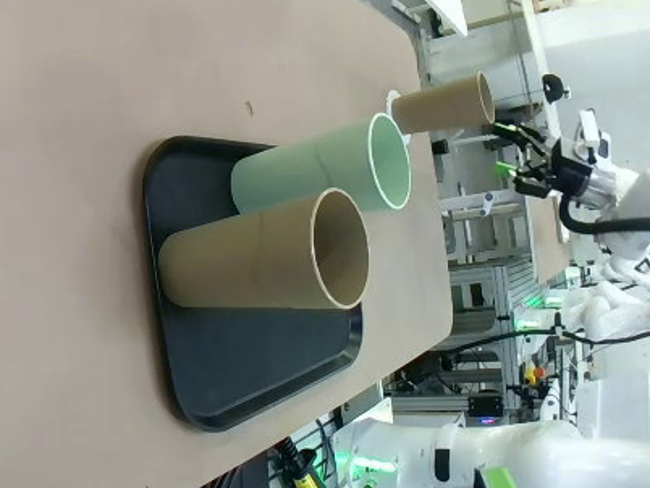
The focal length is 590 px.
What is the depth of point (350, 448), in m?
0.99
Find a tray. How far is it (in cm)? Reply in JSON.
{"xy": [233, 361], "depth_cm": 54.8}
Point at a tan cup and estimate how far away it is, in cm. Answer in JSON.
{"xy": [295, 252], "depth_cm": 38.7}
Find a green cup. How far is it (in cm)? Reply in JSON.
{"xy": [359, 159], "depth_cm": 47.7}
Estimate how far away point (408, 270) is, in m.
0.94
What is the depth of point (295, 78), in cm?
69.7
